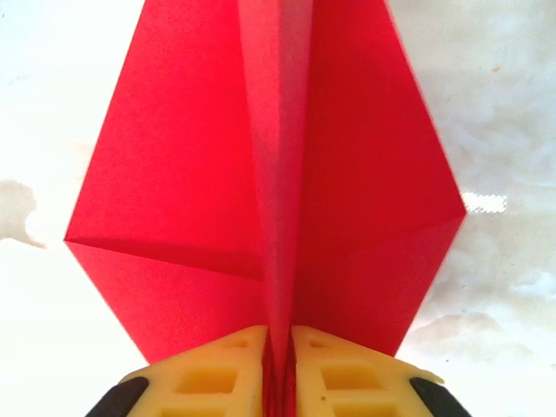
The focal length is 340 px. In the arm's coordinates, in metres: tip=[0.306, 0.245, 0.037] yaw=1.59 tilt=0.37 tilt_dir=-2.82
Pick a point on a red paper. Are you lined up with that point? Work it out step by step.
Red paper: pixel (261, 212)
Spot straight below the gripper: (280, 341)
Gap right in the picture ≈ -0.005 m
Gap up in the picture ≈ 0.035 m
Picture right, in the arm's axes = (cos(yaw), sin(yaw)) = (cos(1.59), sin(1.59)) = (-0.019, 1.000)
Picture up, in the arm's axes = (-sin(yaw), cos(yaw)) = (-1.000, -0.019)
Move = gap right × picture right + gap up × picture up = -0.005 × (-0.019, 1.000) + 0.035 × (-1.000, -0.019) = (-0.035, -0.006) m
New position = tip + move = (0.306, 0.245) + (-0.035, -0.006) = (0.271, 0.239) m
Length of the move = √((-0.035)² + (-0.006)²) = 0.036 m
Lined up (within 0.02 m)? 0.036 ≥ 0.02, so no
